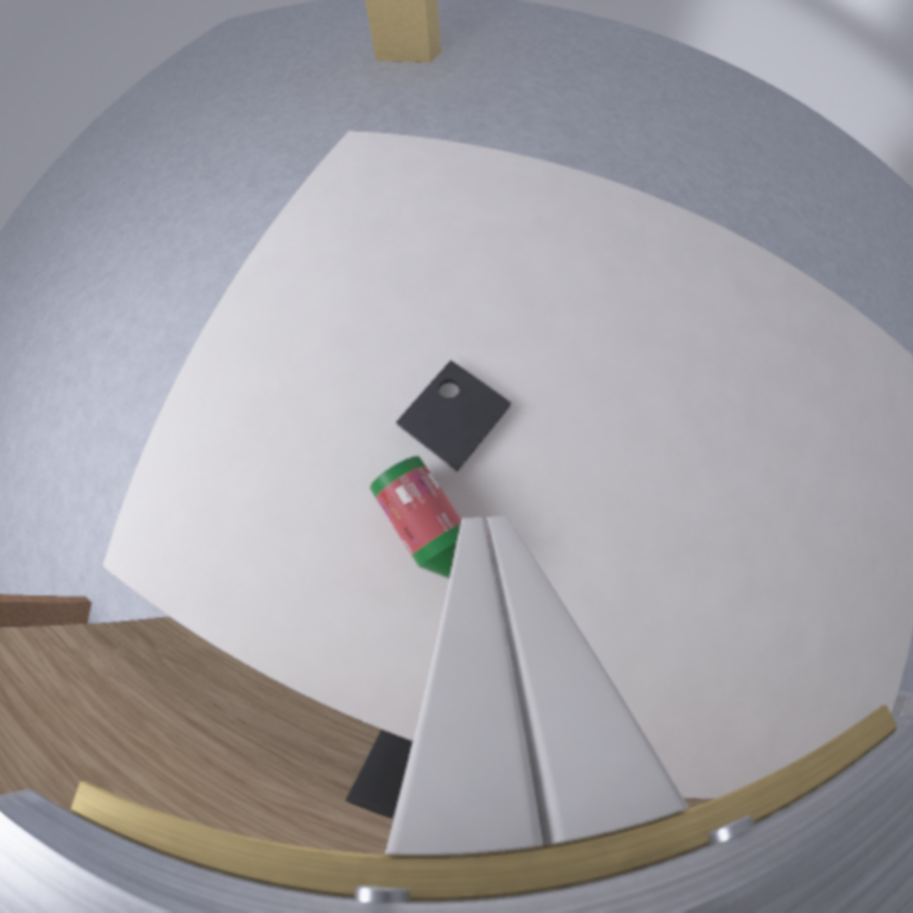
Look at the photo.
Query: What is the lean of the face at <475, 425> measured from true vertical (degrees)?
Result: 90
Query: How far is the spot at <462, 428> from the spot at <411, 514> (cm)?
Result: 13.3
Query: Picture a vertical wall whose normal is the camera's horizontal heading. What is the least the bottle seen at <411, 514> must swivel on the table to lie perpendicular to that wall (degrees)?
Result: 32
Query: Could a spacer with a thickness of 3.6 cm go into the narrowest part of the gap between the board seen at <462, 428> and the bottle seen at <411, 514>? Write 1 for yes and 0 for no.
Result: 0
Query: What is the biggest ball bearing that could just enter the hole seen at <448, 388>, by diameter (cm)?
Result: 2.6
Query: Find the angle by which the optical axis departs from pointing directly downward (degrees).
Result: 15
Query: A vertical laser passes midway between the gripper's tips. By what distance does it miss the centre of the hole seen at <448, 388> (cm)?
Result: 20.5
